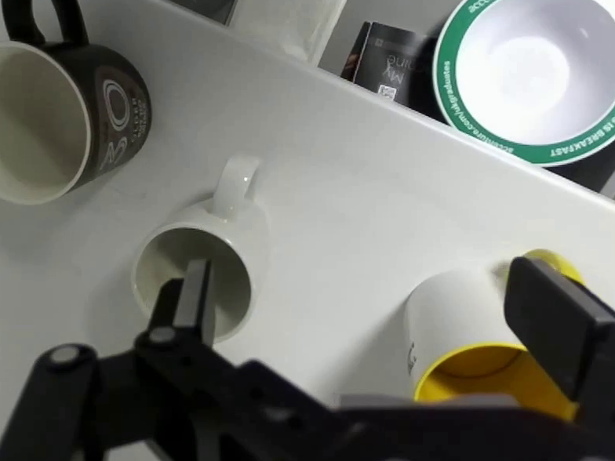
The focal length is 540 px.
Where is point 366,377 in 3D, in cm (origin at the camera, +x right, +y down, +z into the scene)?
(4.2, 10.7, 40.3)

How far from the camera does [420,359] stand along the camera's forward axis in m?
0.303

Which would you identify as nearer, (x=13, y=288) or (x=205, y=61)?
(x=205, y=61)

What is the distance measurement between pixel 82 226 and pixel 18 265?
0.070m

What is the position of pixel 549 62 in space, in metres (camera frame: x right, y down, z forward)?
(0.212, -0.149, 0.495)

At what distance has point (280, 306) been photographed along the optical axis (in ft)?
1.286

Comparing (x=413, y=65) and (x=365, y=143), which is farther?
(x=413, y=65)

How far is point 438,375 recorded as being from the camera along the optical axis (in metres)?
0.375

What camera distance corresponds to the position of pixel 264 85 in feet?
1.121

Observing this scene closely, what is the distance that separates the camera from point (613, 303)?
1.201ft

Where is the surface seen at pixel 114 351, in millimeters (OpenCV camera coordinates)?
(-156, 97, 422)

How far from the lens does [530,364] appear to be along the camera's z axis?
0.354 metres

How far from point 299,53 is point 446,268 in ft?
0.831

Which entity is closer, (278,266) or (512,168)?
(512,168)

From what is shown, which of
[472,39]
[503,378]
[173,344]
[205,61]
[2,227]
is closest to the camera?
[173,344]

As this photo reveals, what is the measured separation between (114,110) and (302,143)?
0.121 m

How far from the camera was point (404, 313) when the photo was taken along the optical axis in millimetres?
381

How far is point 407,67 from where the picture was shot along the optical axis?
0.504 meters

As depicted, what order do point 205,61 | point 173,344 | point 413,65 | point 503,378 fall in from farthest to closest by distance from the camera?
1. point 413,65
2. point 503,378
3. point 205,61
4. point 173,344

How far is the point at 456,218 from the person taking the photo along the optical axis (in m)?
0.358

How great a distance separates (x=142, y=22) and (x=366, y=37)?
0.237 m

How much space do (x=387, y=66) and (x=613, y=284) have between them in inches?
10.36

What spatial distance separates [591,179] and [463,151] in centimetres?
19.8
